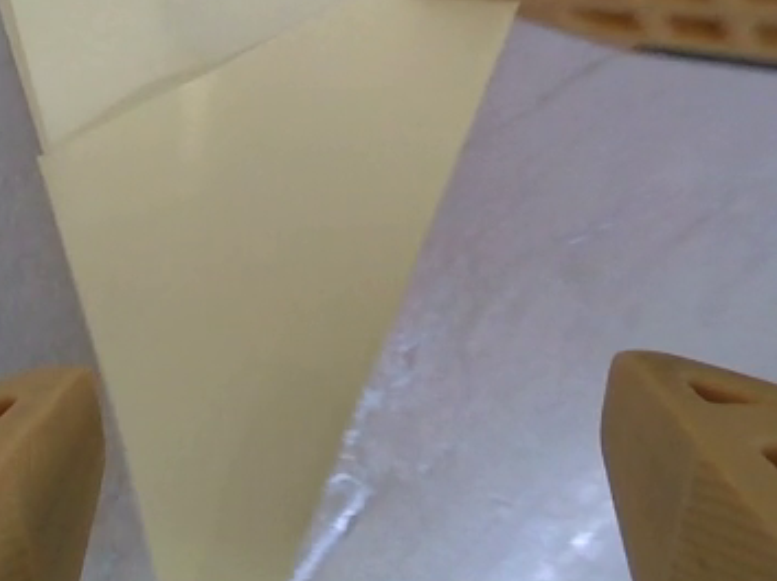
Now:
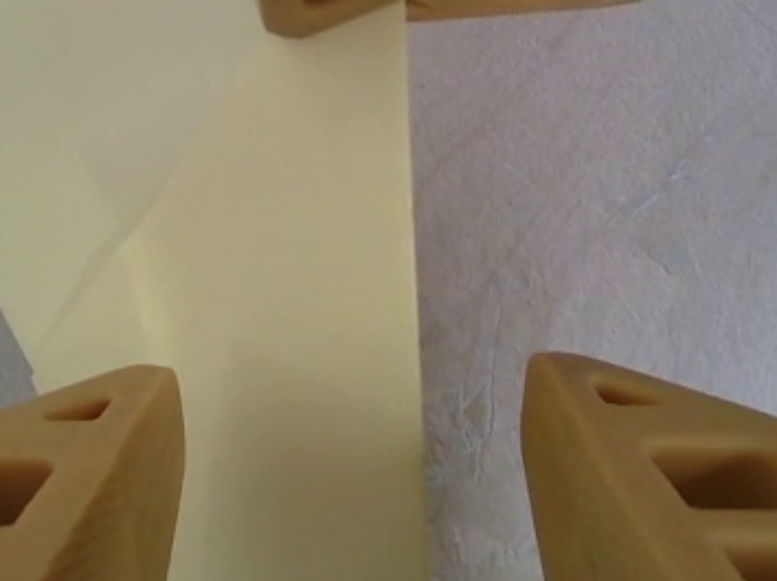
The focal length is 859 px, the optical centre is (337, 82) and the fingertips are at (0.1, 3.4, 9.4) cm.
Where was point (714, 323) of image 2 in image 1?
[598, 343]
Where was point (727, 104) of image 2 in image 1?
[652, 186]
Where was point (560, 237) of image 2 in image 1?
[509, 245]
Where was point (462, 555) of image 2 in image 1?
[372, 462]
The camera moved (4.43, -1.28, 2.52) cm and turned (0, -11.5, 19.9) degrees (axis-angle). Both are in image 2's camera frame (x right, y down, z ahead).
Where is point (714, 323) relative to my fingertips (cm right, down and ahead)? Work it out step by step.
Same point in image 1: (598, 343)
Lens distortion: small
Without the rotation = (598, 343) rotated by (0, 11.5, -19.9) degrees = (882, 222)
Parallax in x = 882 - 714 = 168 px
Pixels from centre = 882 - 337 = 545 px
Depth = (focal length * move right - pixels from centre * move ahead) / parallax = (859 * 4.43 - 545 * 2.52) / 168 = (3805.37 - 1373.4) / 168 = 2431.97 / 168 = 14.5 cm
Right of the camera = (x - centre x) * depth / focal length = (714 - 337) * 14.5 / 859 = 6.4 cm
Down from the camera = (y - centre y) * depth / focal length = (323 - 82) * 14.5 / 859 = 4.1 cm
Offset = (right, down, depth) - fingertips = (6.4, 4.1, 14.5) - (0.1, 3.4, 9.4) = (6.3, 0.7, 5.1) cm
Would the fingertips close on that exact spot? no
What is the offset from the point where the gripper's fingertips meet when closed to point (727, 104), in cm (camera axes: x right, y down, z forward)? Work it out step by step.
Same point in image 1: (652, 186)
Lens distortion: small
Without the rotation = (652, 186) rotated by (0, 11.5, -19.9) degrees = (882, 40)
Parallax in x = 882 - 727 = 155 px
Pixels from centre = 882 - 337 = 545 px
Depth = (focal length * move right - pixels from centre * move ahead) / parallax = (859 * 4.43 - 545 * 2.52) / 155 = (3805.37 - 1373.4) / 155 = 2431.97 / 155 = 15.7 cm
Right of the camera = (x - centre x) * depth / focal length = (727 - 337) * 15.7 / 859 = 7.1 cm
Down from the camera = (y - centre y) * depth / focal length = (104 - 82) * 15.7 / 859 = 0.4 cm
Offset = (right, down, depth) - fingertips = (7.1, 0.4, 15.7) - (0.1, 3.4, 9.4) = (7.0, -3.0, 6.3) cm
Would the fingertips close on that exact spot? no
